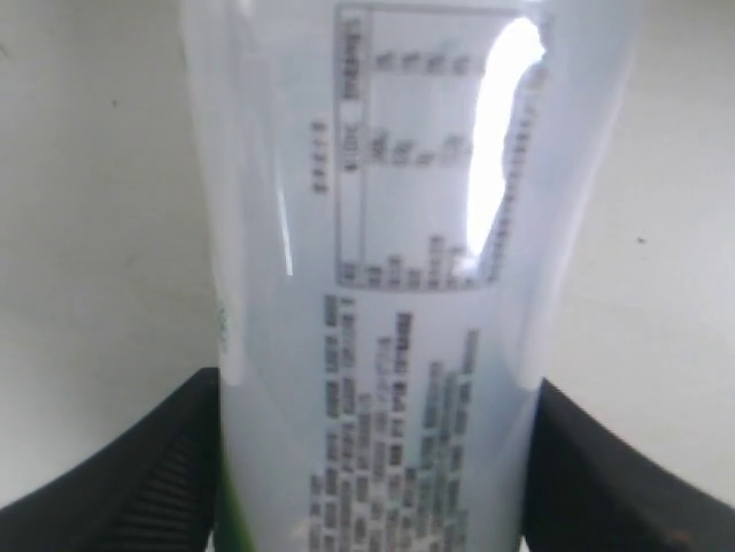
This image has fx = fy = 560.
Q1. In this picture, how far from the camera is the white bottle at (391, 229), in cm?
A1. 7.0 cm

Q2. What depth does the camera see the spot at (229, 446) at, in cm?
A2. 9.1 cm

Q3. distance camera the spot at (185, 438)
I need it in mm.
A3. 91 mm

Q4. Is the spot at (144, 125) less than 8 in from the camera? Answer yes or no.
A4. yes

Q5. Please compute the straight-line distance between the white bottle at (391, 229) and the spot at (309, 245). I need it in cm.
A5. 1.0 cm

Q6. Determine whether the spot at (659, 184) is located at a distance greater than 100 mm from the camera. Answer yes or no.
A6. yes

